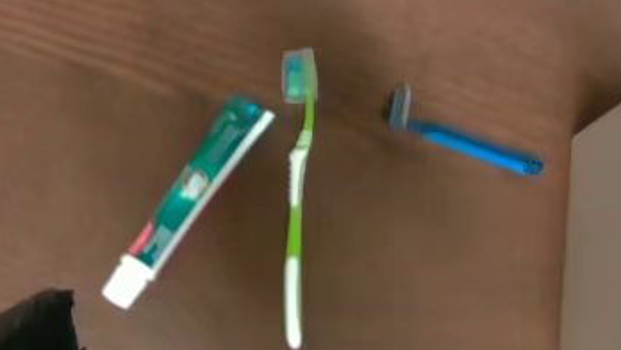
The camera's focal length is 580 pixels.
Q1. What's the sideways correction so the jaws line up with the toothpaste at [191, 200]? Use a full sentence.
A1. Centering the tool tip on the toothpaste at [191, 200] calls for a sideways translation of 8.7 centimeters left.

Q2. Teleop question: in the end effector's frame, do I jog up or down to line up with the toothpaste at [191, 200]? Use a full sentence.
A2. For pointing at the toothpaste at [191, 200], the required vertical shift in the tool frame is down.

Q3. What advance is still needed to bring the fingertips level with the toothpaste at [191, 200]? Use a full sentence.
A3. Along where the gripper points, the separation between its tips and the toothpaste at [191, 200] is 20.8 centimeters.

